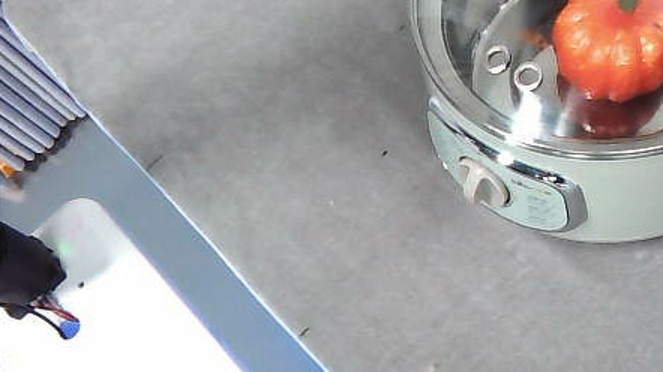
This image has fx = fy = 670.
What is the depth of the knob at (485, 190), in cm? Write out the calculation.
Actual size: about 3.7 cm
Edges: (457, 168), (503, 204)
Size in the image = sqrt((503 - 457)^2 + (204 - 168)^2) = 58 px
Distance = focal length * actual size / size in the image = 670 * 3.7 / 58 = 42.7 cm
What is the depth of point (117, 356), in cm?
53.1
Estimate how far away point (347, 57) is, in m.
0.589
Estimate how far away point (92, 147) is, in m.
1.553
